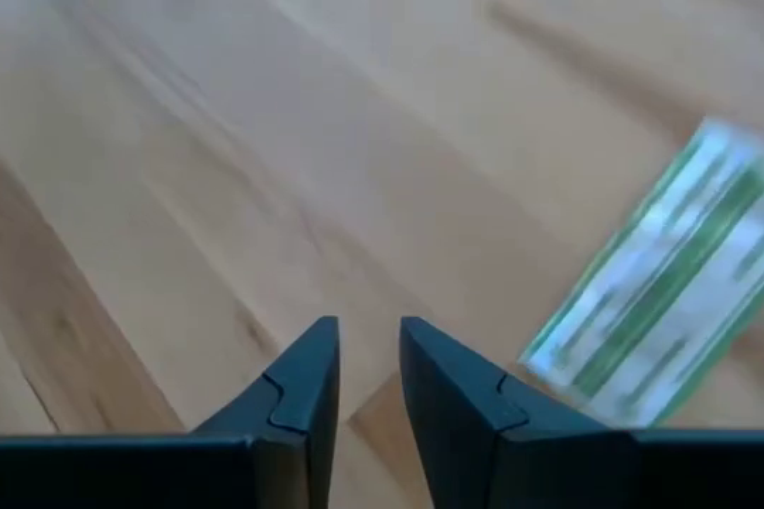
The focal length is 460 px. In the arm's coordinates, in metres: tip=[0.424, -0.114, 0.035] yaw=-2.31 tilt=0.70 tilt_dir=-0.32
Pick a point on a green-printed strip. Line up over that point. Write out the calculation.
Green-printed strip: pixel (751, 184)
Spot straight below the gripper: (406, 347)
Gap right in the image ≈ 0.101 m
Gap up in the image ≈ 0.045 m
Image right, in the arm's axes = (cos(yaw), sin(yaw)) = (cos(-2.31), sin(-2.31)) = (-0.674, -0.739)
Image up, in the arm's axes = (-sin(yaw), cos(yaw)) = (0.739, -0.674)
Move = gap right * image right + gap up * image up = 0.101 * (-0.674, -0.739) + 0.045 * (0.739, -0.674) = (-0.035, -0.105) m
Target = tip + move = (0.424, -0.114) + (-0.035, -0.105) = (0.389, -0.219) m
Length of the move = sqrt((-0.035)^2 + (-0.105)^2) = 0.111 m
Already lined up (within 0.02 m)? 0.111 >= 0.02, so no
